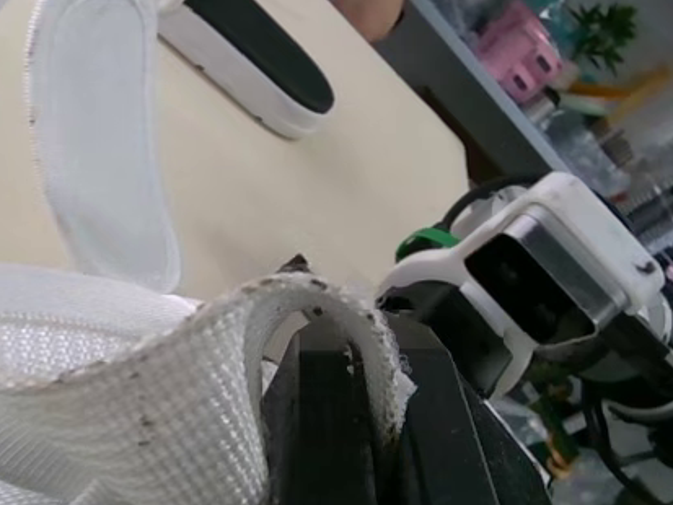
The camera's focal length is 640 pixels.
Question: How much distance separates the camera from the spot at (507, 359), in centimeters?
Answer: Around 21.7cm

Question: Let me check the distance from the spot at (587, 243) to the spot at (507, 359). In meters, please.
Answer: Around 0.051m

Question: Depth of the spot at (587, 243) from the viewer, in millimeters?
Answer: Around 186mm

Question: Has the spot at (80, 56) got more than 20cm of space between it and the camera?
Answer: No

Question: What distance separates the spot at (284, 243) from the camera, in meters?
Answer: Around 0.305m

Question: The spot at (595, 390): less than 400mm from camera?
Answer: Yes

